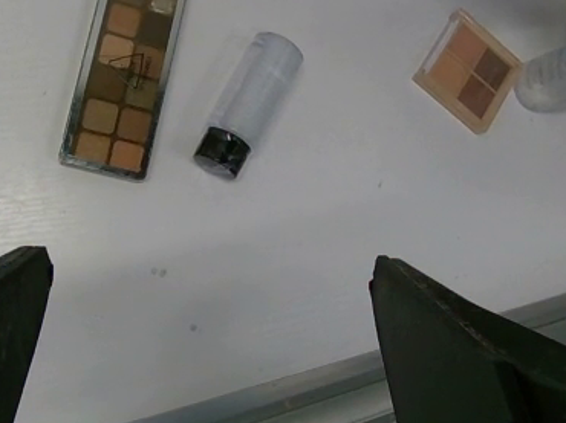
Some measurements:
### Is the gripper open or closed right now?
The gripper is open, with a wide gap between its two dark fingers.

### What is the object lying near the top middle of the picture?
It is a clear cylindrical bottle with a black cap.

### Pick the farther one: the square pinkish palette at [467, 71] or the surface at [260, 93].
square pinkish palette at [467, 71]

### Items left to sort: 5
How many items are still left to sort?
5 items

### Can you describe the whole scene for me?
A white surface holds a long palette of brown shades, a see-through container with a dark end, and a small square palette with four pans. Another clear object is partly visible at the right edge, and a grey metallic strip runs along the bottom. Two dark gripper fingers reach in from the lower corners.

### Relative to the black cap at [222, 151], how far back does the metal rail at [354, 391] sit? Use inches. Leave out the unit.
2.4

